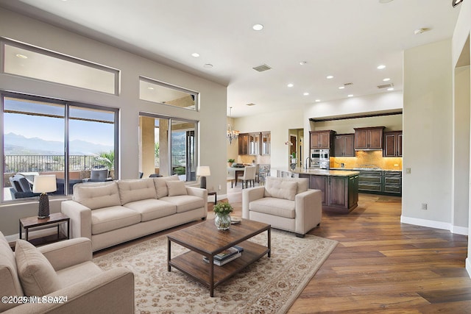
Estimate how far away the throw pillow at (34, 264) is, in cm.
117.9
